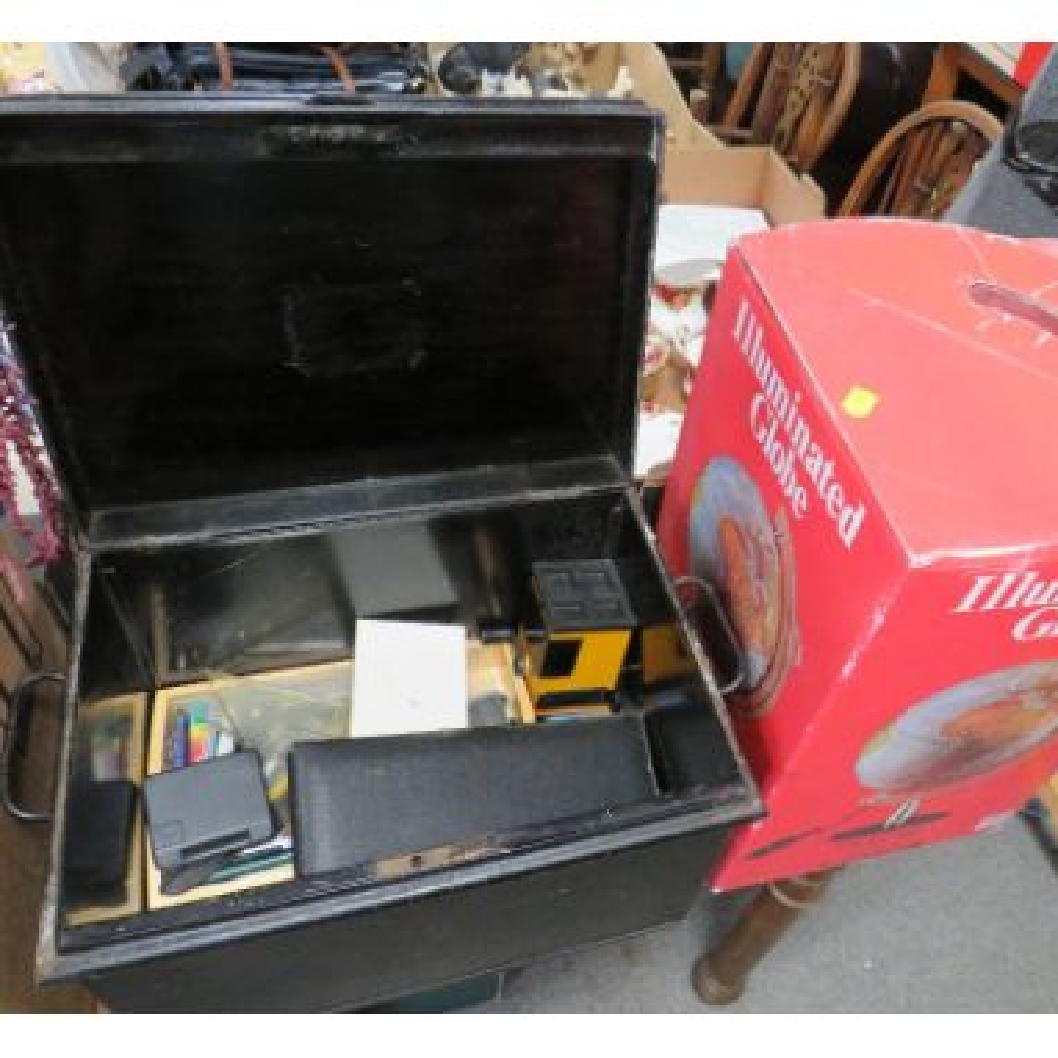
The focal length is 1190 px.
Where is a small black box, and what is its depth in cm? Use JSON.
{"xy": [206, 810], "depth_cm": 79.6}
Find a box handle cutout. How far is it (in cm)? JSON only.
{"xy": [1034, 314], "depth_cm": 72.3}
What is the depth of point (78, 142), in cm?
62.6
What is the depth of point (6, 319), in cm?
67.0
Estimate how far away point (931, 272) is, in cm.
73.1
